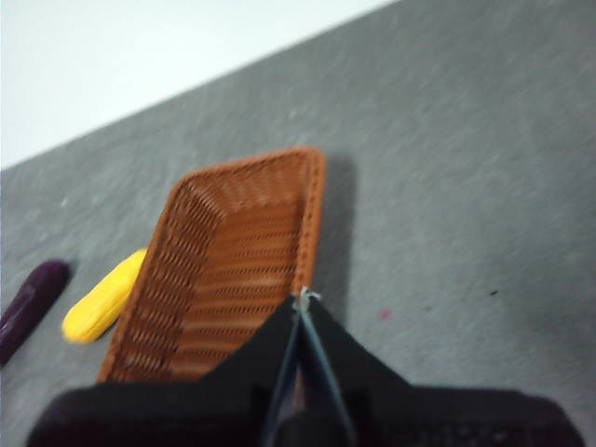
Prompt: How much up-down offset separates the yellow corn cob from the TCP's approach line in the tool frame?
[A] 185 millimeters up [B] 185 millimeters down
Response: [B] 185 millimeters down

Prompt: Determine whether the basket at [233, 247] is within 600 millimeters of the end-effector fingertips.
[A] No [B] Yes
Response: [B] Yes

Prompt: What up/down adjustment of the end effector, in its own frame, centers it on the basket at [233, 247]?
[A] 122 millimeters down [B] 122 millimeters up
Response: [A] 122 millimeters down

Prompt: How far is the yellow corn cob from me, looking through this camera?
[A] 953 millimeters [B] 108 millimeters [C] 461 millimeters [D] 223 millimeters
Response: [C] 461 millimeters

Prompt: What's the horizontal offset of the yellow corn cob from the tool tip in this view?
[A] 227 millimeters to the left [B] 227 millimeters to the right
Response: [A] 227 millimeters to the left

